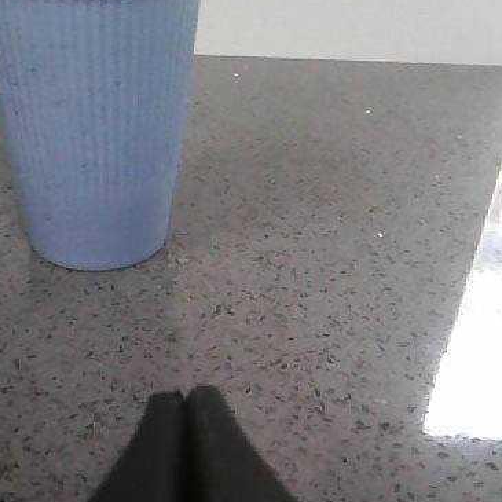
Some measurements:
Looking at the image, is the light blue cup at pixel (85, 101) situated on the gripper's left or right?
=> Looks like left.
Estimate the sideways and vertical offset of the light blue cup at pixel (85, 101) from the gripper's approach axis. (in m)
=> You'd move 0.032 metres left and 0.042 metres up.
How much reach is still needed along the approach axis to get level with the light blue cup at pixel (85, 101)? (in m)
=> It's 0.117 metres.
